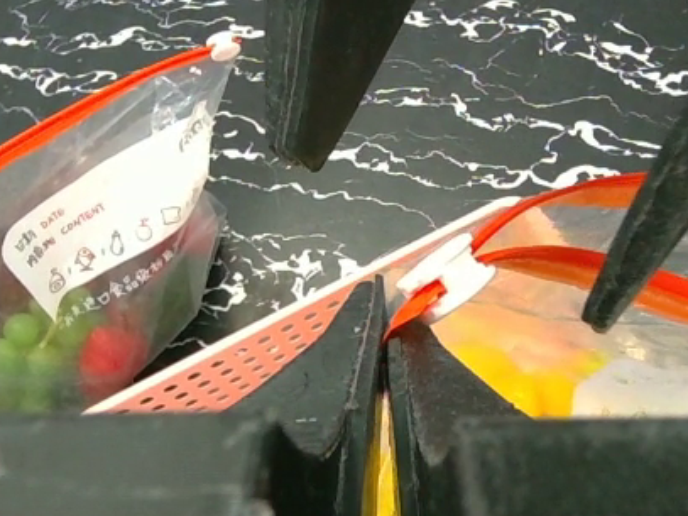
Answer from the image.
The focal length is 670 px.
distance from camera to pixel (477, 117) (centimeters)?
Close to 51.3 centimeters.

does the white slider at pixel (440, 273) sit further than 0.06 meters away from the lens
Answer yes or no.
Yes

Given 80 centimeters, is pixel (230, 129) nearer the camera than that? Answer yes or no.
Yes

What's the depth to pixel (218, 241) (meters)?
0.494 meters, roughly.

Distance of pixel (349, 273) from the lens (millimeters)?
Roughly 477 millimeters.

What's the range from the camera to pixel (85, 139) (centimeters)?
32.9 centimeters from the camera.

